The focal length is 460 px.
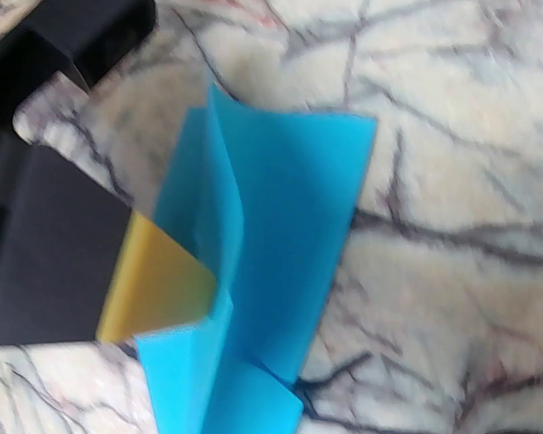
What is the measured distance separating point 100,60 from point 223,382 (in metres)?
0.130

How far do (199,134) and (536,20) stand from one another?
0.512 ft

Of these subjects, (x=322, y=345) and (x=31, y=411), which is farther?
(x=31, y=411)

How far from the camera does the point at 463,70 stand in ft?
0.472

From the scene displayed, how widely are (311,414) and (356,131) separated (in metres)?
0.100

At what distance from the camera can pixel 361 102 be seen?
16.4cm

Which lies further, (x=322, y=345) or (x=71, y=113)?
(x=71, y=113)

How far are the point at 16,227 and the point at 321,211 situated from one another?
0.330 feet

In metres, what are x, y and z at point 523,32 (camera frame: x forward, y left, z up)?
(0.133, -0.094, 0.068)

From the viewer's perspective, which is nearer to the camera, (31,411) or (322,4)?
(322,4)

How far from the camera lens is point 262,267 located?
0.168 metres

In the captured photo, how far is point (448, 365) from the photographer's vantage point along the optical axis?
0.413 feet

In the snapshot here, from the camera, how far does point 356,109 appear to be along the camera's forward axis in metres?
0.165

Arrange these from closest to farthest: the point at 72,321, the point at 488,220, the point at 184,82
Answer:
1. the point at 72,321
2. the point at 488,220
3. the point at 184,82

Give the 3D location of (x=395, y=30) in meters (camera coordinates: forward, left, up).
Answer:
(0.162, -0.051, 0.073)

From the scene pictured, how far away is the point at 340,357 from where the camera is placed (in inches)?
5.75

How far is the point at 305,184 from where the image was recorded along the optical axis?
0.168 meters

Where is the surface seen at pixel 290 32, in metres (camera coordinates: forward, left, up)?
(0.191, -0.011, 0.082)

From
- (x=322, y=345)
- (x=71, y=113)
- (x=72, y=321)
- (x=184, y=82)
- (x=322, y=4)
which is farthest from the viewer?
(x=71, y=113)

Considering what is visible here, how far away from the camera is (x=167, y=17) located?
0.803 feet

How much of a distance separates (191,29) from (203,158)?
0.084 metres

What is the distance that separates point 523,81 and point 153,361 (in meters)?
0.185

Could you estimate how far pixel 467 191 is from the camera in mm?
136
